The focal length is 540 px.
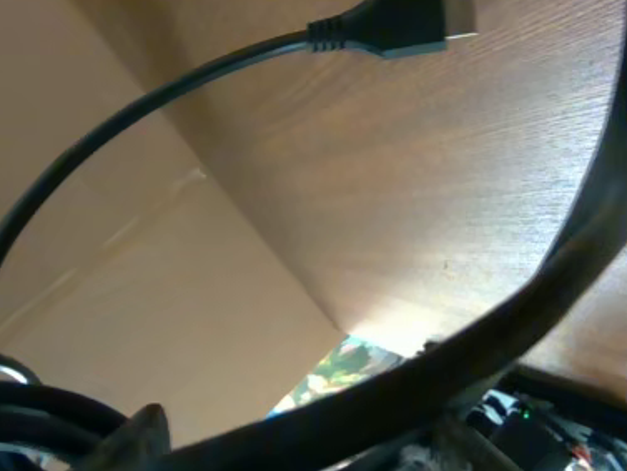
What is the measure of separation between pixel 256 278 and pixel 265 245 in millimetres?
62

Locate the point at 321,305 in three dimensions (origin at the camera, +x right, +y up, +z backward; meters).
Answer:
(0.015, -0.128, -0.985)

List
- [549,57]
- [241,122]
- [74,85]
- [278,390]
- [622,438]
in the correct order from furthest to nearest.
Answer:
[278,390], [74,85], [241,122], [622,438], [549,57]

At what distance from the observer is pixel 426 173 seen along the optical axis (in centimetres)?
41.2

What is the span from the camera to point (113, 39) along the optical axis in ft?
2.697

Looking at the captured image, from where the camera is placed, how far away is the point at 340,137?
476 mm

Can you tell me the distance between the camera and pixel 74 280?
85.5 cm

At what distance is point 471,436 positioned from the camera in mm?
79

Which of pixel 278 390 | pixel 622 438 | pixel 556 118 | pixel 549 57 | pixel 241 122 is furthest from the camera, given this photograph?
pixel 278 390

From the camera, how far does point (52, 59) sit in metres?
0.844

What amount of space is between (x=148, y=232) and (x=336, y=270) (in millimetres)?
344

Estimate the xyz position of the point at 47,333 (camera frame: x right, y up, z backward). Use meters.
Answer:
(-0.422, -0.156, -0.840)

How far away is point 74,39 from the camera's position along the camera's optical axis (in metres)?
0.857

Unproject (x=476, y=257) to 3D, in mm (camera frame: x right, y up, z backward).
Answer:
(132, -18, -440)

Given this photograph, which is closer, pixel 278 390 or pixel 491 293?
pixel 491 293

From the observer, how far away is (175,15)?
1.886ft

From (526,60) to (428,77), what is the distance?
0.245ft

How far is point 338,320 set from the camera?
965mm

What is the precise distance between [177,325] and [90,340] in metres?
0.141

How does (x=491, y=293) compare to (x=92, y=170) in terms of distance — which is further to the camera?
(x=92, y=170)

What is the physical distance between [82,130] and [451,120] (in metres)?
0.697

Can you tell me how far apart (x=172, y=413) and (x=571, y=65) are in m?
0.849

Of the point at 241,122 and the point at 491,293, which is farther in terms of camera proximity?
the point at 241,122
